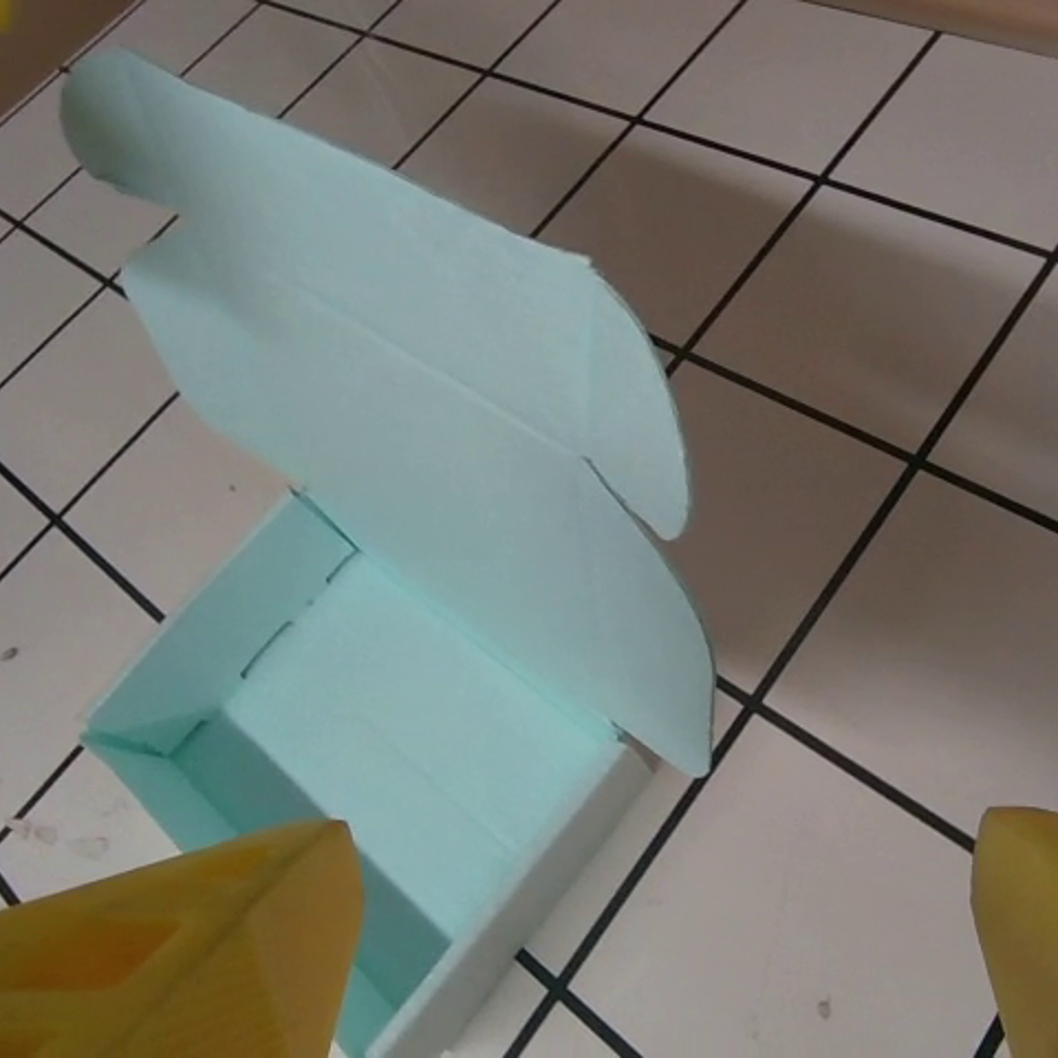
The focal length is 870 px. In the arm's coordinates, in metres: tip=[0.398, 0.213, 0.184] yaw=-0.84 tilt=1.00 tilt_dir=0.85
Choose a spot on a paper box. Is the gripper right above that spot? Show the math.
Paper box: at (426, 660)
Spot straight below the gripper: (784, 966)
Gap right in the picture ~ -0.115 m
Gap up in the picture ~ 0.101 m
Picture right, in the arm's axes = (cos(yaw), sin(yaw)) = (cos(-0.84), sin(-0.84)) = (0.667, -0.745)
Picture up, in the arm's axes = (-sin(yaw), cos(yaw)) = (0.745, 0.667)
Move = gap right * picture right + gap up * picture up = -0.115 * (0.667, -0.745) + 0.101 * (0.745, 0.667) = (-0.001, 0.153) m
Target = tip + move = (0.398, 0.213) + (-0.001, 0.153) = (0.397, 0.366) m
Distance to move = sqrt((-0.001)**2 + 0.153**2) = 0.153 m
Lined up (within 0.02 m)? 0.153 >= 0.02, so no
